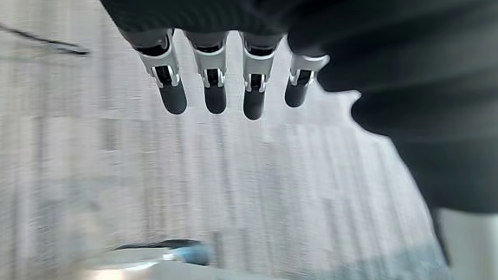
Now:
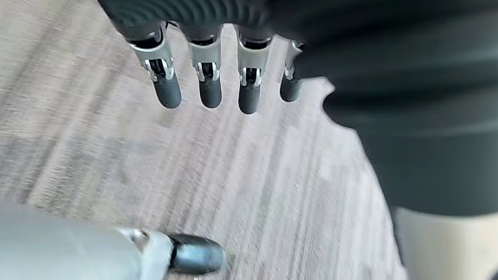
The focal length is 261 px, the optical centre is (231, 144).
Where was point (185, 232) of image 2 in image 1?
[169, 232]
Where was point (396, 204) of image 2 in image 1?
on the gripper
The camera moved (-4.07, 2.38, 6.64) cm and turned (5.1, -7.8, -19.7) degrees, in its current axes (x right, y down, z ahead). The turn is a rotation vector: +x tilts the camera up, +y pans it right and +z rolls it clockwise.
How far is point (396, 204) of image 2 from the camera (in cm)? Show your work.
Match in image 1: it moves with the camera, so can't triangulate
Estimated depth ≈ 9.6 cm
